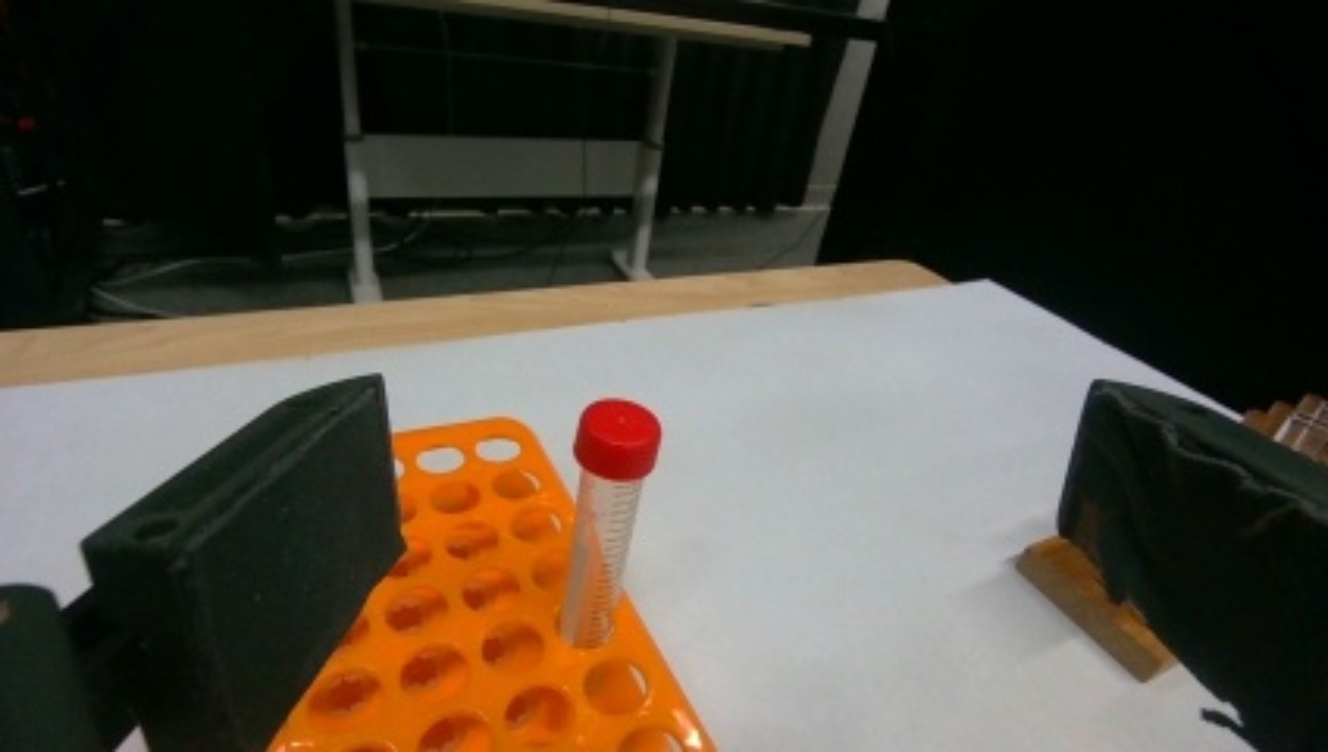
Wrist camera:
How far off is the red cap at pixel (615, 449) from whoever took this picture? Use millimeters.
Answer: approx. 164 mm
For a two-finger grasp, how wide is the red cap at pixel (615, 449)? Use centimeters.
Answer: approx. 1.9 cm
